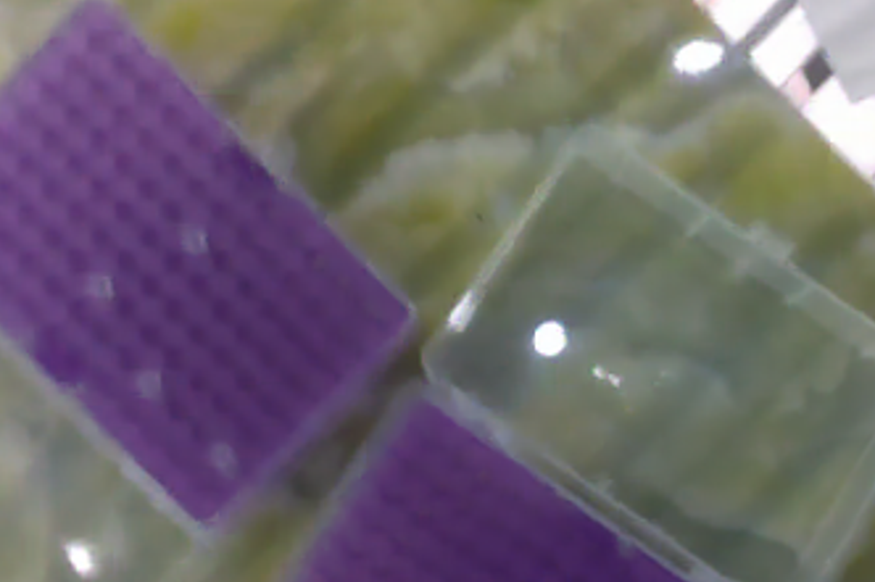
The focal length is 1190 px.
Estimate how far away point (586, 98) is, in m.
0.36
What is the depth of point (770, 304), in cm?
36.3
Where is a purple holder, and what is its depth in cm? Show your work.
Location: (167, 280)
Edges: (44, 373), (256, 164)
Span in the image = sqrt((256 - 44)**2 + (373 - 164)**2) = 298 px
Real span ~ 7.9 cm
Distance from the camera = focal length * real span / span in the image = 1190 * 7.9 / 298 = 31.5 cm
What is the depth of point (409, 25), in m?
0.36
